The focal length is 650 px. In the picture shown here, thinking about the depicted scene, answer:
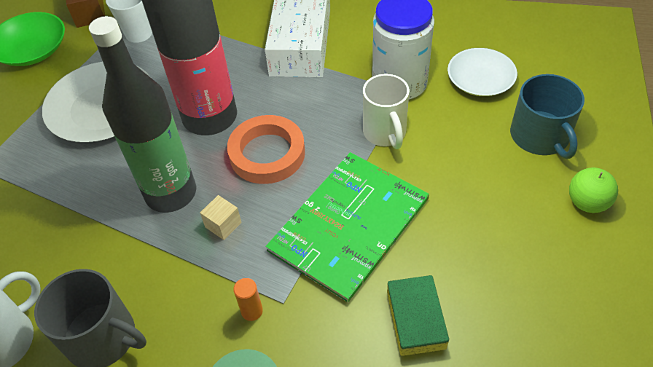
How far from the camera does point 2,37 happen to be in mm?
1137

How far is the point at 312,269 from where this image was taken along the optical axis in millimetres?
834

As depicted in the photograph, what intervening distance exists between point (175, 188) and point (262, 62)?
31.2 cm

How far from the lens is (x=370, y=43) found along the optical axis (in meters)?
1.11

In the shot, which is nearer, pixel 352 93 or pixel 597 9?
pixel 352 93

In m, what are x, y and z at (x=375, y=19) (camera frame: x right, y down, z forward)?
(0.072, -0.239, 0.943)

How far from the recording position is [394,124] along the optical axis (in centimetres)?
89.9

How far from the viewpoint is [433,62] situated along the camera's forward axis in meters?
1.07

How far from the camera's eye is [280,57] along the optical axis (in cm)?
103.3

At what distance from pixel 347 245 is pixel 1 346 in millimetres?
434

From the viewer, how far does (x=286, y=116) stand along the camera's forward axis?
1.01 meters

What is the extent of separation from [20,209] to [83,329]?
234 mm

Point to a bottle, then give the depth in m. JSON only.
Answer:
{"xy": [142, 124], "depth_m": 0.770}

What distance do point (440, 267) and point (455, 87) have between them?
0.33m

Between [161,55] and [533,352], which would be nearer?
[533,352]

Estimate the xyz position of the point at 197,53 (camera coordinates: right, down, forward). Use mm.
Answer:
(-174, -175, 870)

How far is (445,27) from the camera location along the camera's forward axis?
112.6 centimetres

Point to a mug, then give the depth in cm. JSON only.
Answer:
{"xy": [549, 103], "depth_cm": 97.5}

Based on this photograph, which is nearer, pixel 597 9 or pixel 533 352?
pixel 533 352

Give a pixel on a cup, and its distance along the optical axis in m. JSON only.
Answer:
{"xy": [131, 19], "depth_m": 1.087}
